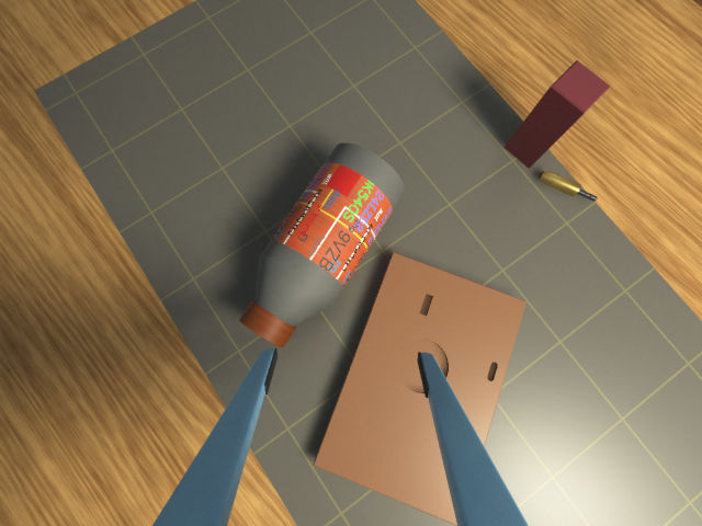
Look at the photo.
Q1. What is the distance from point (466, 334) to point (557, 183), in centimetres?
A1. 12

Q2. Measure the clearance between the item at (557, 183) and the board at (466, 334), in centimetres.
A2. 8

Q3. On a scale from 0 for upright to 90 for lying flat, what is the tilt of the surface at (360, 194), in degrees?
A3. 71

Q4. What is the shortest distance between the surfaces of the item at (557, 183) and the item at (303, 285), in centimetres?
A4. 10

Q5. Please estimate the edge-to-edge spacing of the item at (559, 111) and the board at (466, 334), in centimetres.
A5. 9

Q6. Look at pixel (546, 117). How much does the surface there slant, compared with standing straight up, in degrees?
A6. 0

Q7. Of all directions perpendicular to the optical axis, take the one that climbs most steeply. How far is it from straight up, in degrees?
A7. 78

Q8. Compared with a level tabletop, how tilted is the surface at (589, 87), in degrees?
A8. 0

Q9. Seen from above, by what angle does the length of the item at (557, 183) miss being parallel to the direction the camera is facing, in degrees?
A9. 62

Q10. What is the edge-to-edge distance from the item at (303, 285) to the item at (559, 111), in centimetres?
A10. 9

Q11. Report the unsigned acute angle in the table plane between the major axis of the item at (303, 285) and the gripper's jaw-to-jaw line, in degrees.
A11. 59

